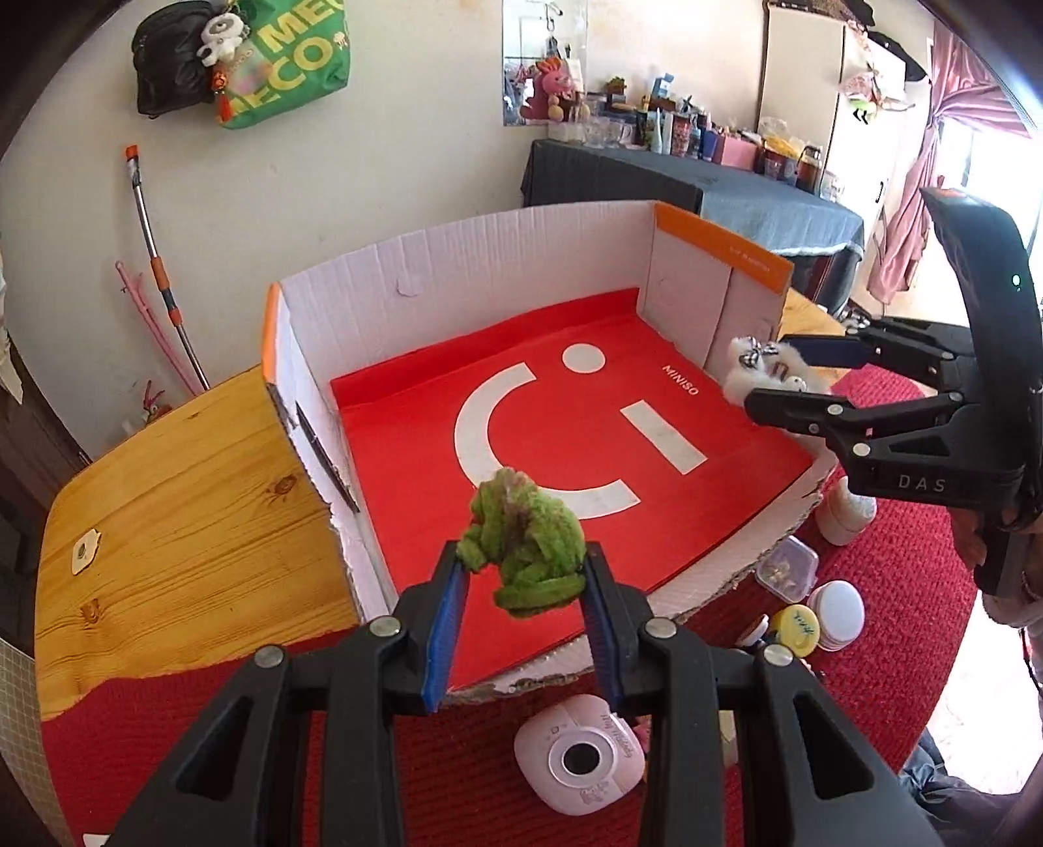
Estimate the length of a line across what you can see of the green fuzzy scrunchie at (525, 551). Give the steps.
Real size ≈ 4.2 cm
Edges: (477, 488), (571, 603)
Size in pixels = √((571 − 477)² + (603 − 488)²) = 149 px
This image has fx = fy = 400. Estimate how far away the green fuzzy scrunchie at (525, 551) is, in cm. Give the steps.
Depth = focal length × real size / size in pixels = 400 × 4.2 / 149 = 11.3 cm
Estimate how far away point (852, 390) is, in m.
0.281
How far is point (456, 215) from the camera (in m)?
1.087
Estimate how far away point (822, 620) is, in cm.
15.2
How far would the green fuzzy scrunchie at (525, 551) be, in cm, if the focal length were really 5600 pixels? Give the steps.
Depth = focal length × real size / size in pixels = 5600 × 4.2 / 149 = 157.9 cm
